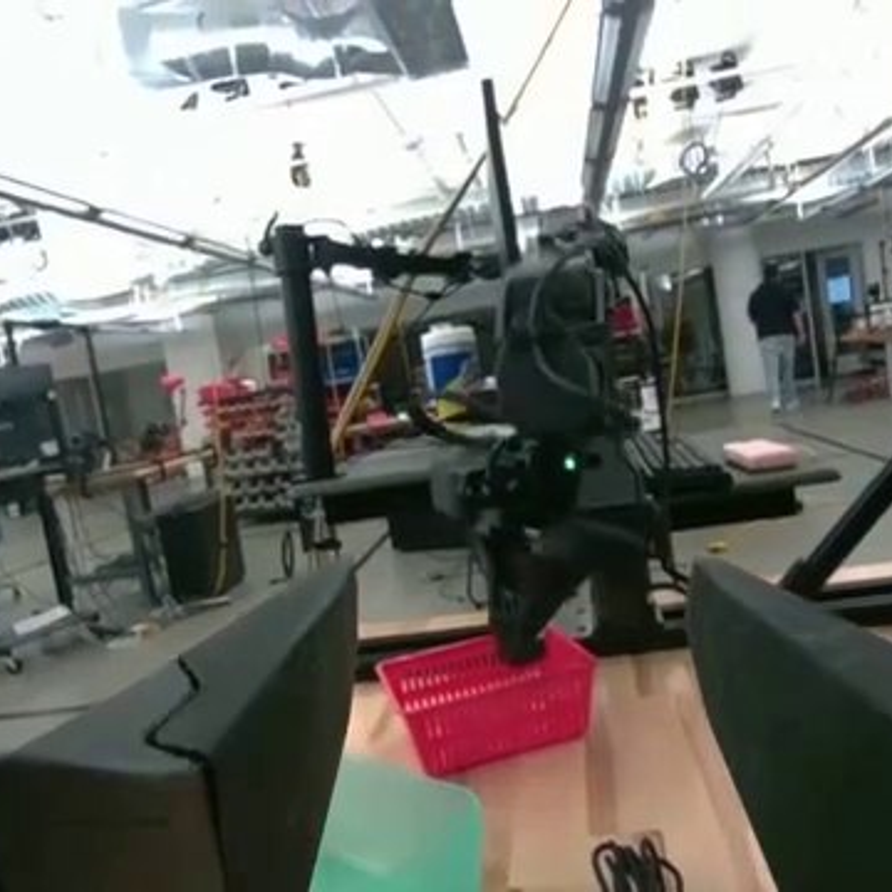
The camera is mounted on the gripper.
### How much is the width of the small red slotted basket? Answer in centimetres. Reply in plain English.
Around 14.1 centimetres across.

